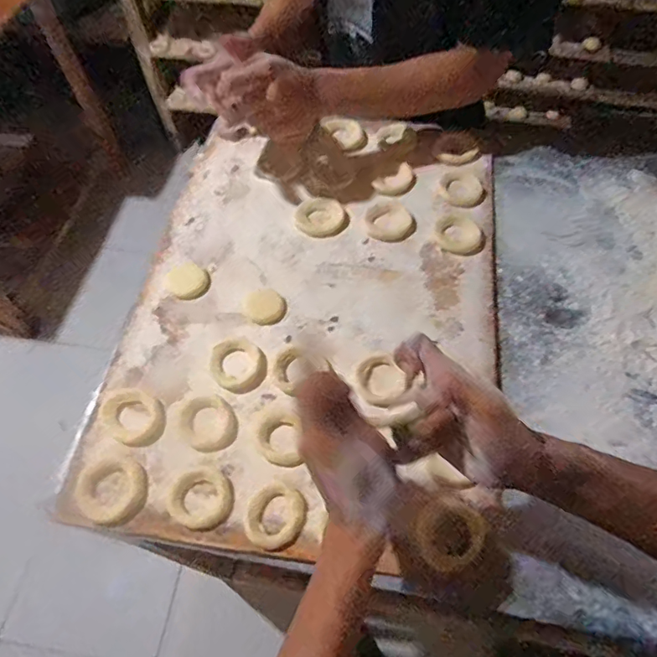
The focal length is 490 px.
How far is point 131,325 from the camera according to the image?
0.566 meters

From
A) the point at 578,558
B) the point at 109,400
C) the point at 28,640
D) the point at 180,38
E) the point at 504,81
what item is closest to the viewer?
the point at 578,558

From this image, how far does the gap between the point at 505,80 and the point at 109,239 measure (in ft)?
5.380

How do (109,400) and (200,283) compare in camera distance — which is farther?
(200,283)

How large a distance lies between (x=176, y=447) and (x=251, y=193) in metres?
0.357

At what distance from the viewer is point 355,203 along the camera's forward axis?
66.3 cm

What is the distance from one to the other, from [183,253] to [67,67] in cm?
156.2

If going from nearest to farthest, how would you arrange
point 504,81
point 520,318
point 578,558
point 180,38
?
point 578,558 < point 520,318 < point 504,81 < point 180,38

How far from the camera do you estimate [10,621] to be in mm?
1269

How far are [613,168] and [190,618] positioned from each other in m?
1.418

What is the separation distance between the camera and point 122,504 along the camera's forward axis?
0.470m

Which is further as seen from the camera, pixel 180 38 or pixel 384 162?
pixel 180 38

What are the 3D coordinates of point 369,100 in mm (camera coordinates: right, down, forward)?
(59, -332, 710)

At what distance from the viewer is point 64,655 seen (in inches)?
49.56

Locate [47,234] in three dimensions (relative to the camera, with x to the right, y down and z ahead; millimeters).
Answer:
(-1014, -340, 1754)

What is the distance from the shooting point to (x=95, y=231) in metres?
1.869

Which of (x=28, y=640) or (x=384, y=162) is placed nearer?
(x=384, y=162)

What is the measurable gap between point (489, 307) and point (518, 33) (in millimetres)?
330

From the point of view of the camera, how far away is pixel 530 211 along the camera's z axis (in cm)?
66.2

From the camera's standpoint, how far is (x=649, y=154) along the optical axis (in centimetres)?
68.4

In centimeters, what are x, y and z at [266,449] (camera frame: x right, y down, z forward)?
(-6.3, 12.3, 49.3)

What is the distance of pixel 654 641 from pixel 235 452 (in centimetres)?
40.1

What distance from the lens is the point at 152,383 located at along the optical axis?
1.748ft
